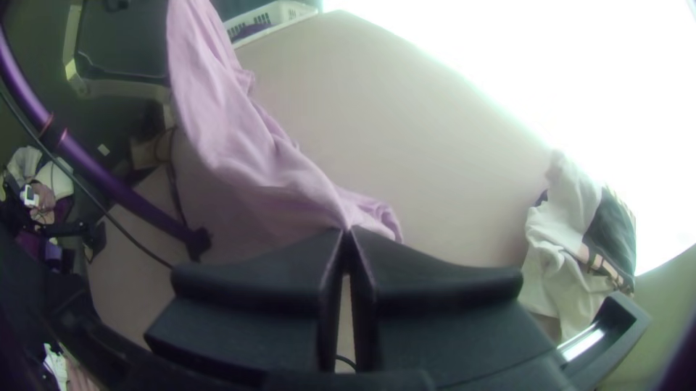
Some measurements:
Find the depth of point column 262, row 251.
roughly 379 millimeters

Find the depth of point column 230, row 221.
roughly 409 millimeters

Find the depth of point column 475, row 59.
roughly 647 millimeters

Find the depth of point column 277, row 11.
roughly 1043 millimeters

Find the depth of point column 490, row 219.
roughly 383 millimeters

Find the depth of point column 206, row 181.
roughly 459 millimeters

